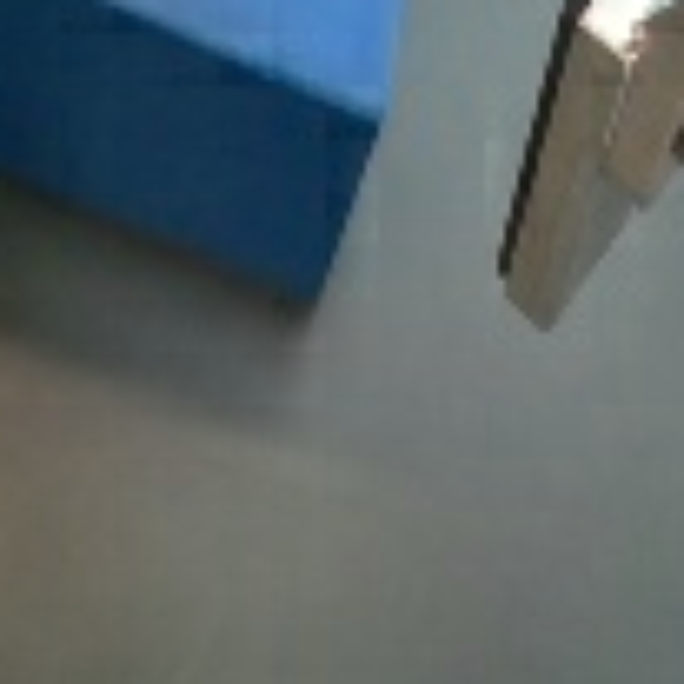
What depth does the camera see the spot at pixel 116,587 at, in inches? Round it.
Roughly 8 inches.
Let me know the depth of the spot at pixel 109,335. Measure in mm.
It's about 223 millimeters away.
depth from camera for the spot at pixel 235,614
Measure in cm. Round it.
Around 21 centimeters.
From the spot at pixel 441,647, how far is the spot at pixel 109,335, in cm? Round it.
Approximately 8 centimeters.
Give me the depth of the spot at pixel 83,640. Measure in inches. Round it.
That's 8 inches.
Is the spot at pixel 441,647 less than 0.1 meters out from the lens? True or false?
False.
